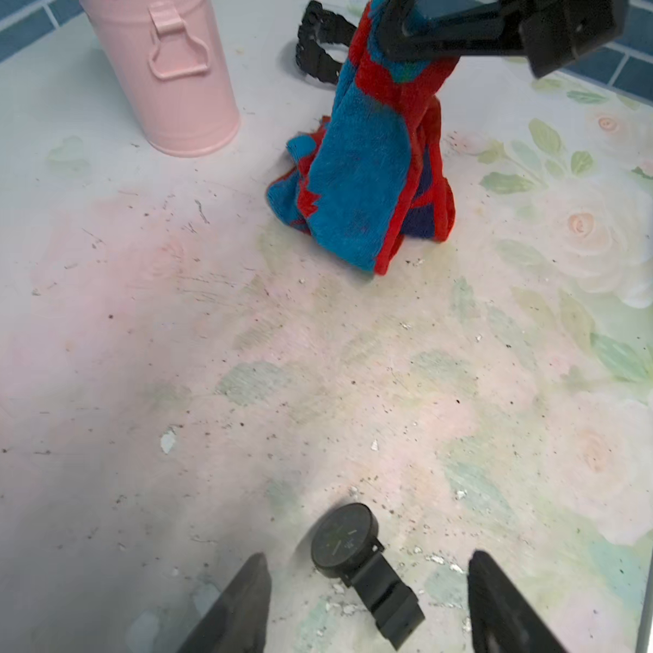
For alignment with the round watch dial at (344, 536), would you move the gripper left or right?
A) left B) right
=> A
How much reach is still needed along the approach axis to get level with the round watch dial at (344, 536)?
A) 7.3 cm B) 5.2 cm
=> A
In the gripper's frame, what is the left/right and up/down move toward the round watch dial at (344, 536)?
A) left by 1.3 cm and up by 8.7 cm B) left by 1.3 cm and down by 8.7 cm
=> B
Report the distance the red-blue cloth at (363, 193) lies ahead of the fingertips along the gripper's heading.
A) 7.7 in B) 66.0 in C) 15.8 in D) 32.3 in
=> A
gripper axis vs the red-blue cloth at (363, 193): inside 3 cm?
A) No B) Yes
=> A
